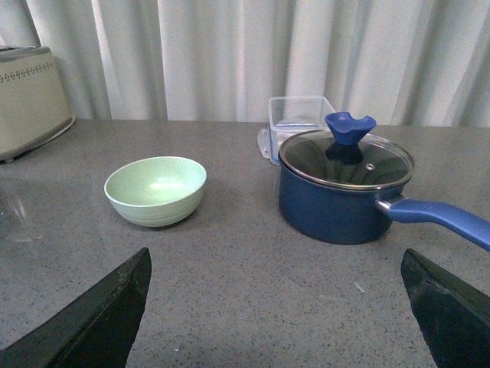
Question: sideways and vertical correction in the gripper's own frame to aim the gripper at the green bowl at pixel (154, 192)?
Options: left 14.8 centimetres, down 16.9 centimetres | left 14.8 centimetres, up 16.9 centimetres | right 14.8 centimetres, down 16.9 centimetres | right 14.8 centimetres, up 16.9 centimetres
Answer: left 14.8 centimetres, down 16.9 centimetres

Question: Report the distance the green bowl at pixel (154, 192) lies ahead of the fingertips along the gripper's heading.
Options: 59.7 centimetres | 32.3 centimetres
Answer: 32.3 centimetres

